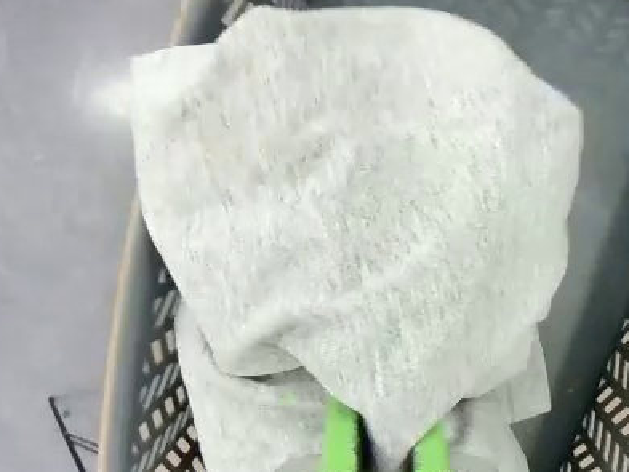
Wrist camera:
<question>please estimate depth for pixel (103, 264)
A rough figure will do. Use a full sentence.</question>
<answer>Pixel (103, 264) lies at roughly 128 cm from the camera.</answer>
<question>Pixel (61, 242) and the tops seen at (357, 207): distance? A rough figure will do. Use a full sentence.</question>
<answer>The straight-line distance between pixel (61, 242) and the tops seen at (357, 207) is 132 cm.</answer>
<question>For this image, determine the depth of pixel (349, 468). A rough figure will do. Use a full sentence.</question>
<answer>The camera sees pixel (349, 468) at a depth of 11 cm.</answer>
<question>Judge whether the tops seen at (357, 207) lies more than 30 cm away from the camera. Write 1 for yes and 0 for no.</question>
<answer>0</answer>
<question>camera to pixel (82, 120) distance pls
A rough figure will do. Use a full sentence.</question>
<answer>From the lens, pixel (82, 120) is about 124 cm away.</answer>
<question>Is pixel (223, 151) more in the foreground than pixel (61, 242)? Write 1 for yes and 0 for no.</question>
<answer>1</answer>
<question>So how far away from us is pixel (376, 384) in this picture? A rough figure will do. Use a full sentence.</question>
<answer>Pixel (376, 384) appears at a camera distance of 12 cm.</answer>
